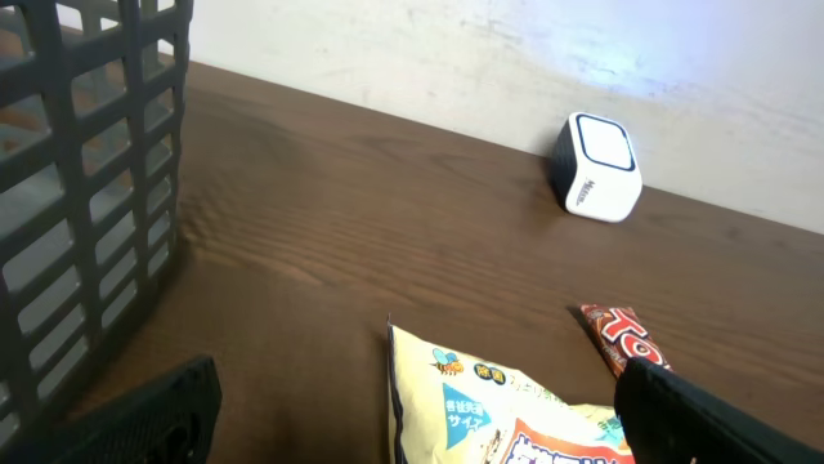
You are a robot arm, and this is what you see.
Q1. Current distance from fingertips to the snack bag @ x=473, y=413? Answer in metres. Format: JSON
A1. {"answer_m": 0.121}

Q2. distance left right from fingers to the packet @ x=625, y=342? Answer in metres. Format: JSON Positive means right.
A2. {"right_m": 0.163}

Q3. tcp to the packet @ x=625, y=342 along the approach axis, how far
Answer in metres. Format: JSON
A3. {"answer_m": 0.181}

